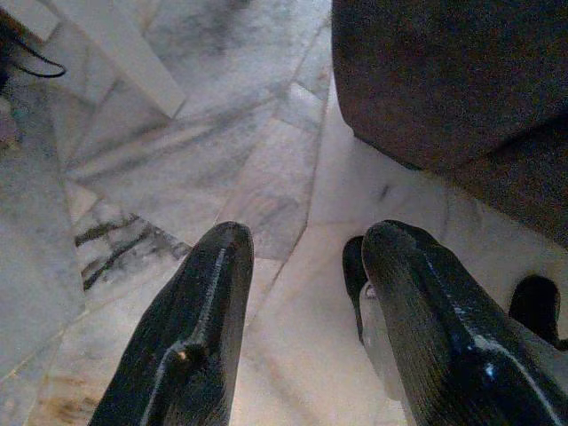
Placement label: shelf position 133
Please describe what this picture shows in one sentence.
The picture shows two dark gripper fingers above a pale, veined stone floor, with a large dark brown object at the upper right, a white leg-like piece at the upper left and dark footwear at the lower right.

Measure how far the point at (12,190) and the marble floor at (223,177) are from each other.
I'd say 40.4 centimeters.

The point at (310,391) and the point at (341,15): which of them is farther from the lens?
My answer is the point at (310,391).

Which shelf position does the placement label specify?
Shelf position 133

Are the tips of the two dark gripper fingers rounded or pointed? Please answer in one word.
Rounded

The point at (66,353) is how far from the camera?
Roughly 64.3 centimeters.

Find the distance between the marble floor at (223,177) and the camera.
Maybe 65.4 centimeters.

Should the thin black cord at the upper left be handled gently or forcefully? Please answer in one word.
Gently

